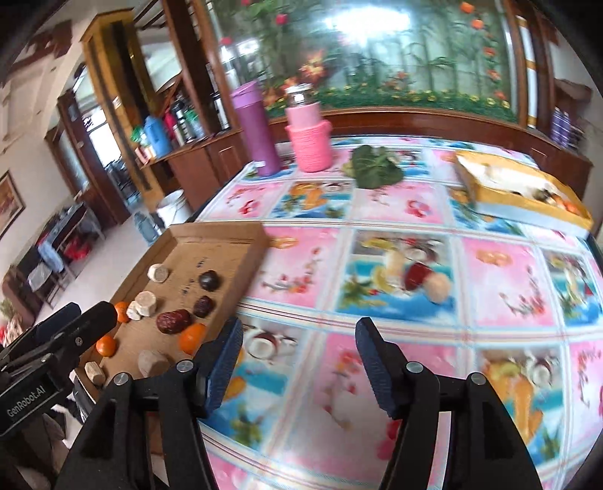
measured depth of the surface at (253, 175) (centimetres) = 52.9
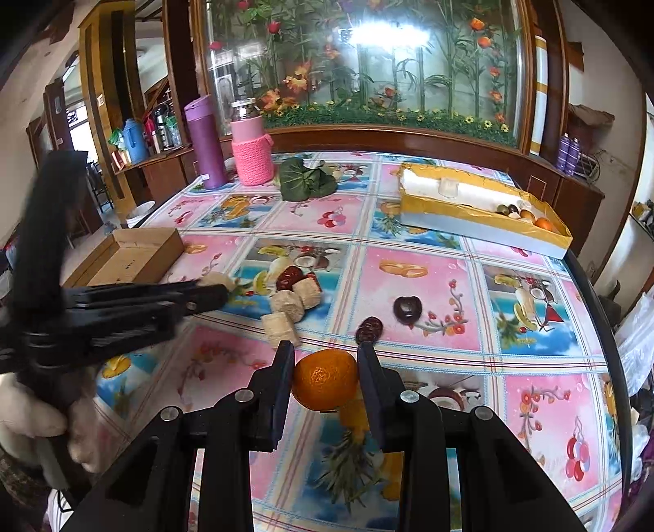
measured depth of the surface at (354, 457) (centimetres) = 13.8
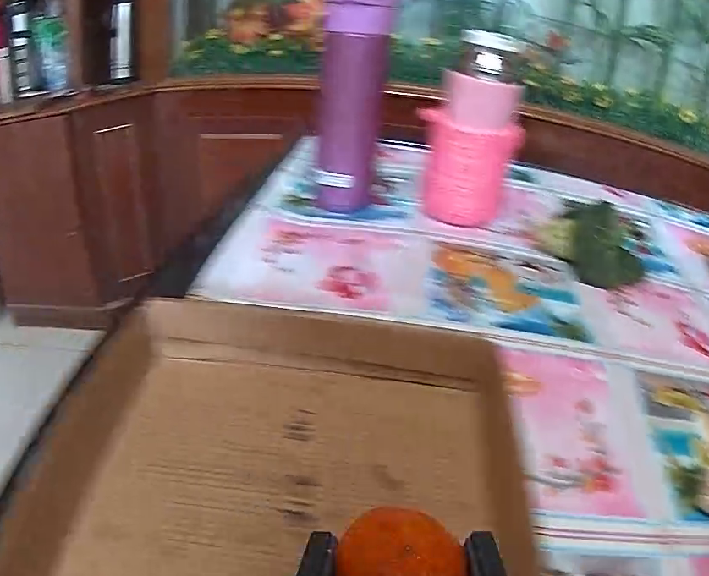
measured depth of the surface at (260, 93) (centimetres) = 129.3
